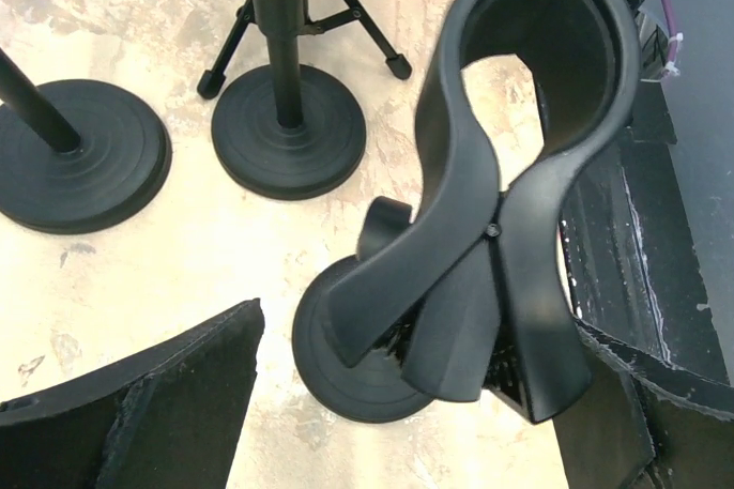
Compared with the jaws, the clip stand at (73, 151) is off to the left.
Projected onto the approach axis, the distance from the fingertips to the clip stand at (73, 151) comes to 6.1 inches.
